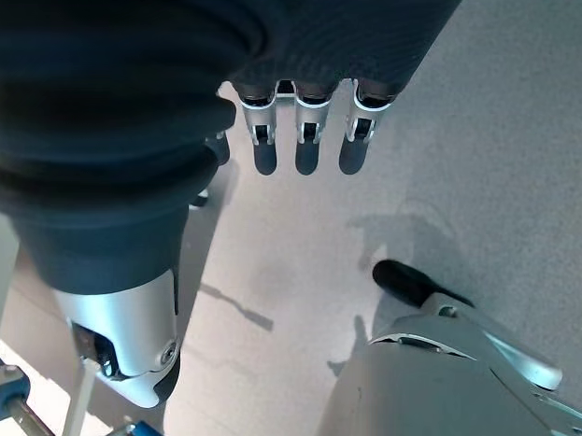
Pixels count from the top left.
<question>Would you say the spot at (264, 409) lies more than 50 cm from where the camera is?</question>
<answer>yes</answer>
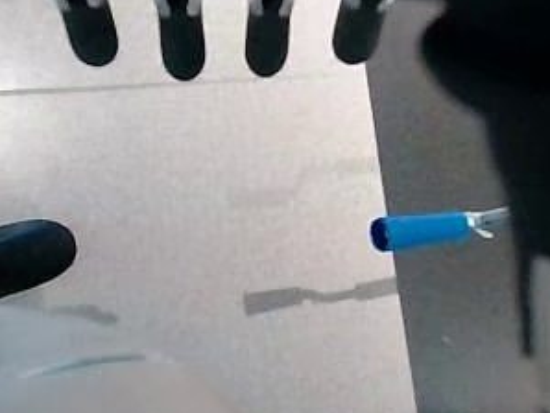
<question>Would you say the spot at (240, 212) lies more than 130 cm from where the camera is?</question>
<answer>no</answer>
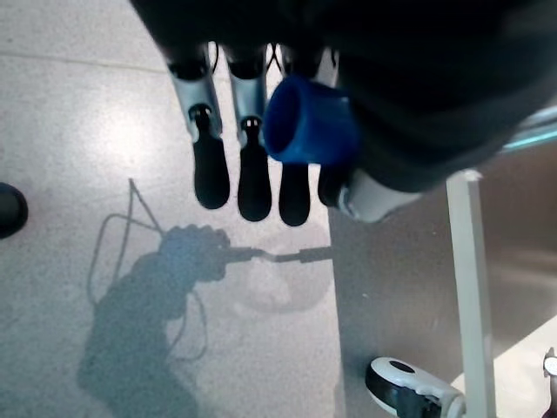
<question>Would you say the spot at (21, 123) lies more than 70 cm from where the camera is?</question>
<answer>no</answer>
